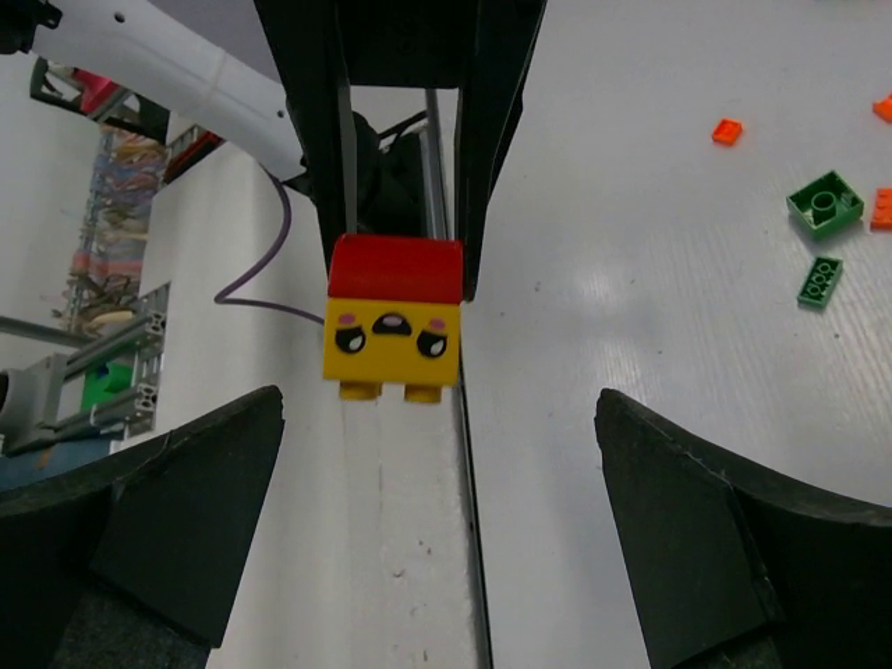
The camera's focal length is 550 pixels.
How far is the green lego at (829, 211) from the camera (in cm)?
36.0
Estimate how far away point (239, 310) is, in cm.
73.8
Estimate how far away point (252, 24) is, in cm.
69.7
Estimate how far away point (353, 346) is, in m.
0.128
